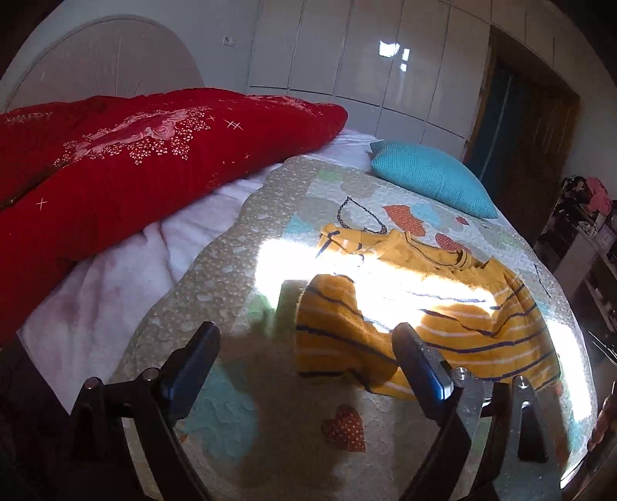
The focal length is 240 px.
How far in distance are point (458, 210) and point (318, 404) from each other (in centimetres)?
67.9

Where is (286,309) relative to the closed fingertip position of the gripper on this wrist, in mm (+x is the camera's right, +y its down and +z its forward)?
(-23, 23, 131)

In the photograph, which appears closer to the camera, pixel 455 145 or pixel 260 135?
pixel 260 135

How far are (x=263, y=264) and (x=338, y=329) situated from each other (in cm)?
15.1

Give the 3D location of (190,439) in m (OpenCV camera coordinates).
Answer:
(-0.092, 0.144, 0.130)

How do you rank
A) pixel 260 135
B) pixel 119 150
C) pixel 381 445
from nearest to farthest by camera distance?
1. pixel 381 445
2. pixel 119 150
3. pixel 260 135

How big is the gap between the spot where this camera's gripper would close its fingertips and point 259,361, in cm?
10.7

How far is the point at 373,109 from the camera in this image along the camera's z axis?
1.712 metres

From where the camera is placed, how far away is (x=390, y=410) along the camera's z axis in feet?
0.597

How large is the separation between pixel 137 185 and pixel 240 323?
25.3 cm

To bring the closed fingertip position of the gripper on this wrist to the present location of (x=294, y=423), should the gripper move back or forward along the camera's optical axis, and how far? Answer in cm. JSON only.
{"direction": "forward", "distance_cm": 3.2}

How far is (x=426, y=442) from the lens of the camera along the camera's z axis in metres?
0.152

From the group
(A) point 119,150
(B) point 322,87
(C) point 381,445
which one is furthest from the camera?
(B) point 322,87

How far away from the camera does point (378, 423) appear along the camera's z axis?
0.560 ft

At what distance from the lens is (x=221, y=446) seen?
0.132 metres

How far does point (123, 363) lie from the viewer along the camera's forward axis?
162mm

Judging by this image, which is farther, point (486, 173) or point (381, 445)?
point (486, 173)

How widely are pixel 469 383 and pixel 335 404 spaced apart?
0.505ft

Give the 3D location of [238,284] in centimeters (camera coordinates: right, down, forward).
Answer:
(-8.2, 3.2, 27.6)

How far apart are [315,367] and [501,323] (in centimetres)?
22.9

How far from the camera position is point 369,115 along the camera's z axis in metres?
1.757

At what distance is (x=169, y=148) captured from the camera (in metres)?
0.308

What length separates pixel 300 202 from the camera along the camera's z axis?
1.497 feet

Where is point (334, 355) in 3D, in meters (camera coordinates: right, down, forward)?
(0.024, 0.083, 0.191)

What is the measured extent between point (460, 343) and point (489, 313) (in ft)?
0.215

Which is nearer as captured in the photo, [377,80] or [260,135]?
[260,135]

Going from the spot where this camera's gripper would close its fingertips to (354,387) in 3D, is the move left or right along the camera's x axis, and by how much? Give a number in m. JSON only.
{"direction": "right", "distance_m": 0.046}
